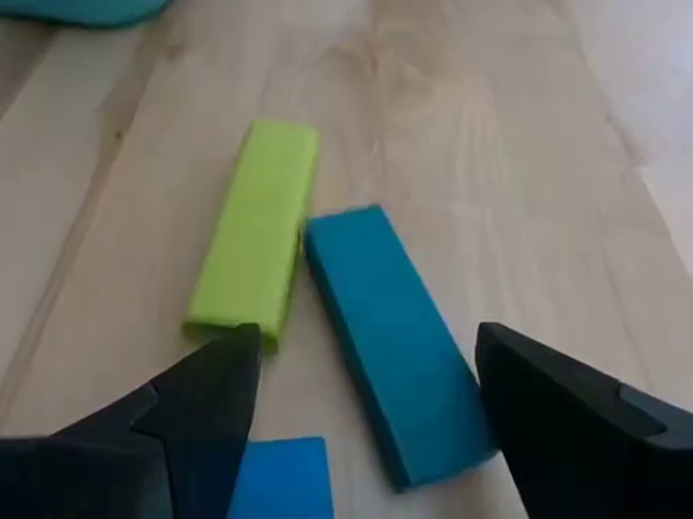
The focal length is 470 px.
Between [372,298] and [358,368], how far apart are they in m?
0.018

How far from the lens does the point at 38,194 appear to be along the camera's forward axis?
147 millimetres

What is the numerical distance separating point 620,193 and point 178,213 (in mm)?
150

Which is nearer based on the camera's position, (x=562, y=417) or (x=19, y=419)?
(x=562, y=417)

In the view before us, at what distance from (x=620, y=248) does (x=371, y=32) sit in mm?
143

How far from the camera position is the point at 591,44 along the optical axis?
0.754 ft

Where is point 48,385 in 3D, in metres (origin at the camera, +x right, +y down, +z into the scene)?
(-0.073, 0.031, 0.111)

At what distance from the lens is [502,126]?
7.36 inches

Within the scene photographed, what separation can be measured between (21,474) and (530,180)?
0.168m

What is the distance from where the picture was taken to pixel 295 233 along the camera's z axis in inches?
5.22

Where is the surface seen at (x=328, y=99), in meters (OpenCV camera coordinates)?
(-0.007, -0.063, 0.188)

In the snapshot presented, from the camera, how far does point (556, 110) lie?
19.6 cm

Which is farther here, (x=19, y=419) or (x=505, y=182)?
(x=505, y=182)

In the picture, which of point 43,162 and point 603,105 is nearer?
point 43,162

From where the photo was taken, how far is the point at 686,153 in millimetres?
186

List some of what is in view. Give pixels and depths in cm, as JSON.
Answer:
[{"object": "blue block", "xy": [285, 477], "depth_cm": 9.3}, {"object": "lime-green bar", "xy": [256, 236], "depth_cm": 12.8}, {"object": "teal bar", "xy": [394, 346], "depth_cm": 11.3}]

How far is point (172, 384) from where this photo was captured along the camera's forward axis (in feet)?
0.242

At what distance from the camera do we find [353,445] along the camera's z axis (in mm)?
111
